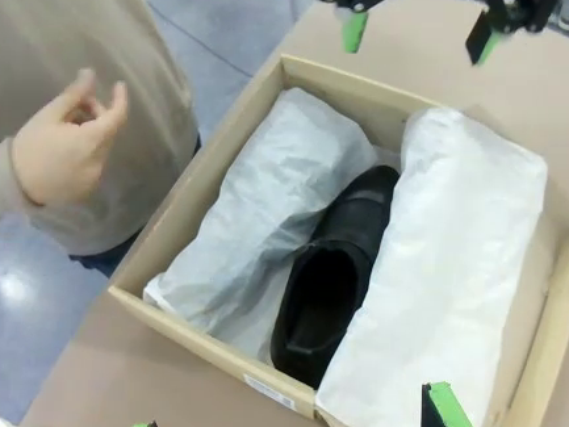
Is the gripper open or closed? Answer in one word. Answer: Open
I want to know how far the surface at 486,397 is from the camera. No need to be exact. Answer: roughly 41 centimeters
depth from camera for the shoe at 334,272
No need to be exact. Answer: roughly 48 centimeters
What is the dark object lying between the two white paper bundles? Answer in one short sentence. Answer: It is a black shoe.
Is the camera more than 100 centimeters away from the surface at 145,47? Return a boolean. Answer: false
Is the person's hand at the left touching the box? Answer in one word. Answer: No
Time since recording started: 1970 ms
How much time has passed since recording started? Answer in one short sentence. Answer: 1970 ms have passed since recording started.
